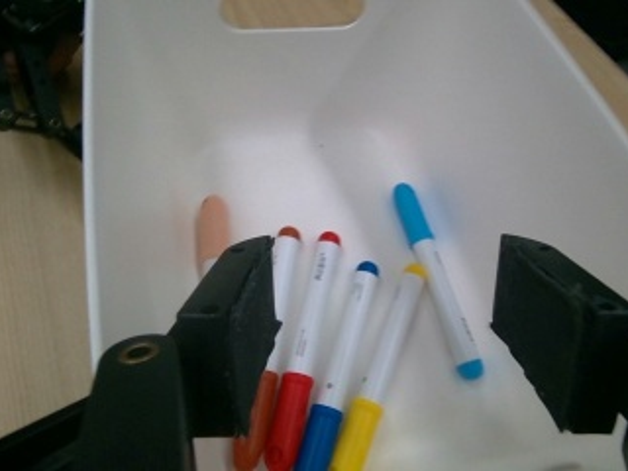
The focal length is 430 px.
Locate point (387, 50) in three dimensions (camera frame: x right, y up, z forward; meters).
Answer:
(0.047, 0.118, 0.268)

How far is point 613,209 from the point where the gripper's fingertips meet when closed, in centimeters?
11.4

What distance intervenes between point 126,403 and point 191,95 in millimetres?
239

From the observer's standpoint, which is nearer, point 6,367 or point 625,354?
point 625,354

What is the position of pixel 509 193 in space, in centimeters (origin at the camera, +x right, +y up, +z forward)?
(10.6, 2.3, 22.3)

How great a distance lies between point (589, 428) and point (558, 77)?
0.16m

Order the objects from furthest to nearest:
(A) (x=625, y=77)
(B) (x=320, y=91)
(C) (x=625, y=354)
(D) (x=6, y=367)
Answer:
(A) (x=625, y=77) > (B) (x=320, y=91) > (D) (x=6, y=367) > (C) (x=625, y=354)

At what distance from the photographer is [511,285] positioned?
0.09 metres

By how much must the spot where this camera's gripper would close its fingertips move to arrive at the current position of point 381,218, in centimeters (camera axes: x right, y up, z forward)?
(2.9, 1.8, 17.8)

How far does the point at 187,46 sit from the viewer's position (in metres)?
0.24

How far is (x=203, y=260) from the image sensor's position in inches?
9.74

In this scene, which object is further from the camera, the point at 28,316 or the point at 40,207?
the point at 40,207

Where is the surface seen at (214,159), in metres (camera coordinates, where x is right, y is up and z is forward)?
(-0.066, 0.051, 0.295)

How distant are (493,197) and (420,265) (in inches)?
2.40

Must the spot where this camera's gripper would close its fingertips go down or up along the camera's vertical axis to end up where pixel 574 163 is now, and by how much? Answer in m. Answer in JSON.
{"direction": "up", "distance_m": 0.038}

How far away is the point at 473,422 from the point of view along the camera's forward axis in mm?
232

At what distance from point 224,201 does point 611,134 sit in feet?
0.70

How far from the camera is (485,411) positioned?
235 mm

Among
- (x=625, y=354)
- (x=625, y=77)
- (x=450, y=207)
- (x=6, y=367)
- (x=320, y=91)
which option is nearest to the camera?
(x=625, y=354)

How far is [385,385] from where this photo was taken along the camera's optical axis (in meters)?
0.23

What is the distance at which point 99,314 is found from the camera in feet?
0.32

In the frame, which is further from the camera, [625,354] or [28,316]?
[28,316]

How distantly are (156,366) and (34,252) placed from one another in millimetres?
241

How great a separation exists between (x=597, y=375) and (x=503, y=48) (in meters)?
0.18

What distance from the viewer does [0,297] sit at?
0.25m

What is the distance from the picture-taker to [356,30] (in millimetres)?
260

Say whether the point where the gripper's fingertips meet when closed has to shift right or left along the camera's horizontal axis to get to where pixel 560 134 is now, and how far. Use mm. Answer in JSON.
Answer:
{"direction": "right", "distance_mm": 91}
